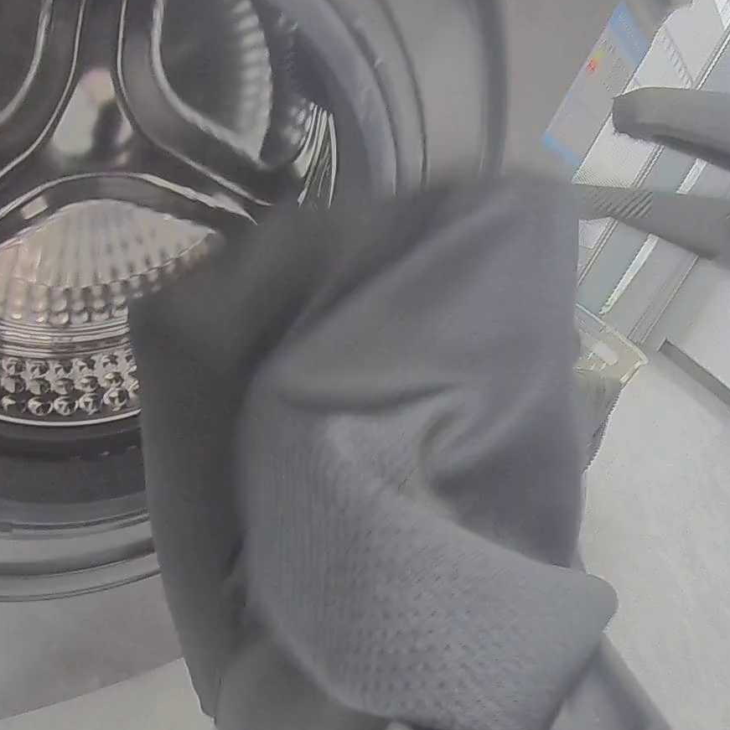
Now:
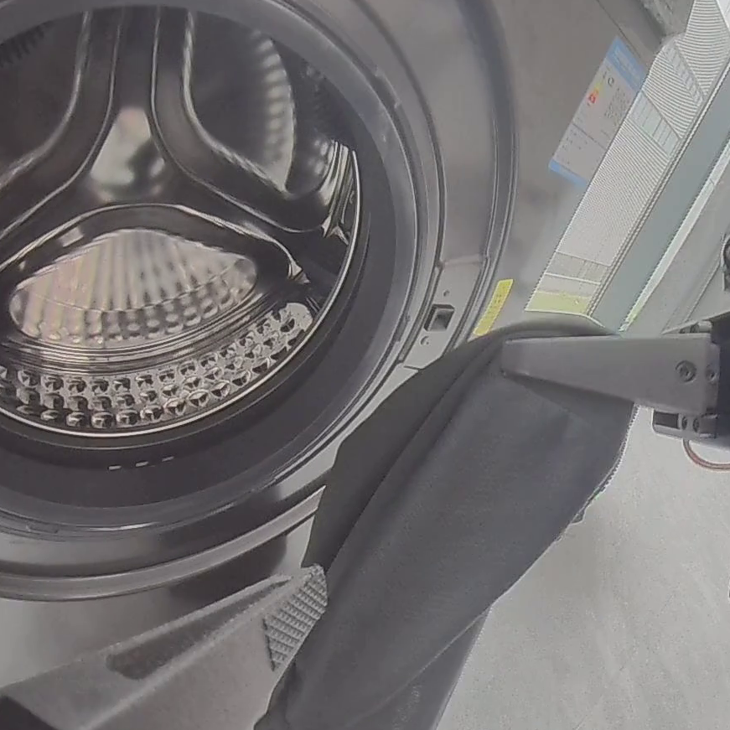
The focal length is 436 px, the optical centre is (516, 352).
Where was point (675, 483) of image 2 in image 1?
[652, 469]
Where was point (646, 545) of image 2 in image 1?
[624, 530]
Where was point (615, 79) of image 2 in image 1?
[617, 48]
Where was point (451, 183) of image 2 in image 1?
[436, 151]
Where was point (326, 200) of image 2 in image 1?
[302, 172]
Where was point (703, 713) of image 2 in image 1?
[680, 701]
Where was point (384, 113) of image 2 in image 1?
[364, 69]
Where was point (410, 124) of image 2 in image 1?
[393, 83]
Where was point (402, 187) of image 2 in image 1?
[382, 153]
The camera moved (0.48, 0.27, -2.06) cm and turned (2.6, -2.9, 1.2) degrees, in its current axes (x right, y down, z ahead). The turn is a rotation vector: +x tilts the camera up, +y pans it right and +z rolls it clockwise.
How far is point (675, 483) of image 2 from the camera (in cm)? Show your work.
Match in image 1: (652, 469)
Lens distortion: too large to triangulate
Depth by eye ≈ 127.7 cm
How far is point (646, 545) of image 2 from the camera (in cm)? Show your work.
Match in image 1: (624, 530)
Lens distortion: too large to triangulate
Depth by eye ≈ 95.3 cm
